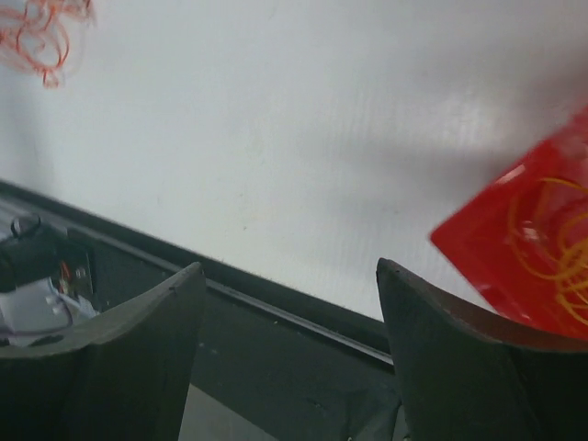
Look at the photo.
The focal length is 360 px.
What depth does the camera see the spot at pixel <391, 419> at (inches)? The camera is separated from the spot at pixel <391, 419> by 10.6 inches.
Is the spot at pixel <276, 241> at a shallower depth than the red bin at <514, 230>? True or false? false
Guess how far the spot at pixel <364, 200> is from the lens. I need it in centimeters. Along the camera's viewing axis, the spot at pixel <364, 200> is 24.6 centimeters out.
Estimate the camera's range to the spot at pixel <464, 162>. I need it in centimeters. Measured from the camera, the spot at pixel <464, 162> is 20.6 centimeters away.
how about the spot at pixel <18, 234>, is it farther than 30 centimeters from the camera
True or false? true
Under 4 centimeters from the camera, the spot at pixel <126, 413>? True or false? false
